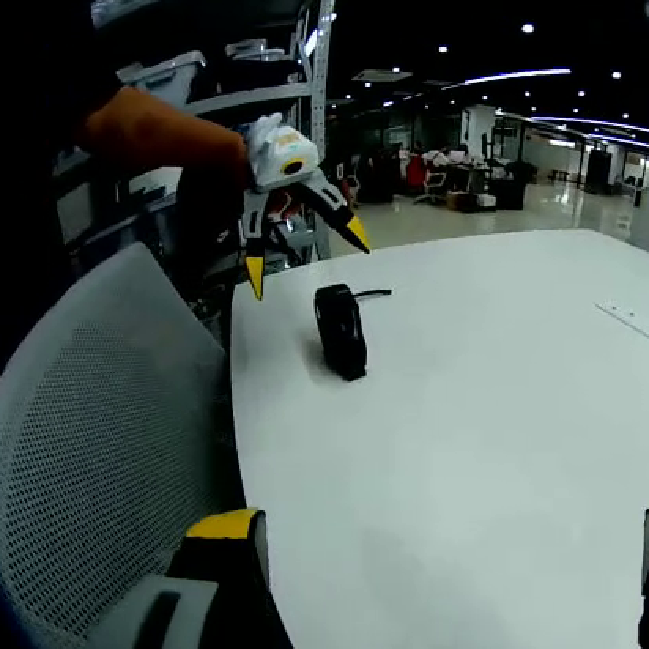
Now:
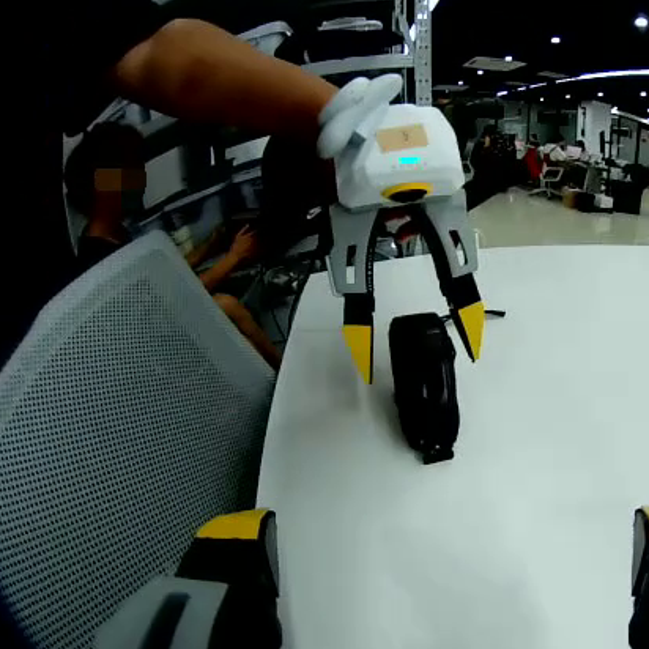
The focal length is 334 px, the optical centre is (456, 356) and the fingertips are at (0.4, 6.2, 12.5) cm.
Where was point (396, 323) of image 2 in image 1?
[319, 293]
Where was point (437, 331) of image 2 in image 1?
[346, 291]
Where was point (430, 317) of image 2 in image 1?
[342, 285]
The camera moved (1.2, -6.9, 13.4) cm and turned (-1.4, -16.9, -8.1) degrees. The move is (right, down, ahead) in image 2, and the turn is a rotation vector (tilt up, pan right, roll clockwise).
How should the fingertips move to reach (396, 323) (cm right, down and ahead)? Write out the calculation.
Match in image 1: (319, 293)
Lens distortion: too large to triangulate
Estimated depth ~ 23.7 cm
Right of the camera = (x - centre x) * depth / focal length = (396 - 456) * 23.7 / 334 = -4.3 cm
Down from the camera = (y - centre y) * depth / focal length = (323 - 356) * 23.7 / 334 = -2.3 cm
From the fingertips = (right, down, depth) - fingertips = (-4.3, -2.3, 23.7) - (0.4, 6.2, 12.5) = (-4.7, -8.5, 11.2) cm
Between the fingers? no
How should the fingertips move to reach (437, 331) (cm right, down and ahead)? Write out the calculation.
Match in image 1: (346, 291)
Lens distortion: too large to triangulate
Estimated depth ~ 22.9 cm
Right of the camera = (x - centre x) * depth / focal length = (437 - 456) * 22.9 / 334 = -1.3 cm
Down from the camera = (y - centre y) * depth / focal length = (331 - 356) * 22.9 / 334 = -1.7 cm
From the fingertips = (right, down, depth) - fingertips = (-1.3, -1.7, 22.9) - (0.4, 6.2, 12.5) = (-1.7, -7.9, 10.4) cm
Between the fingers? no
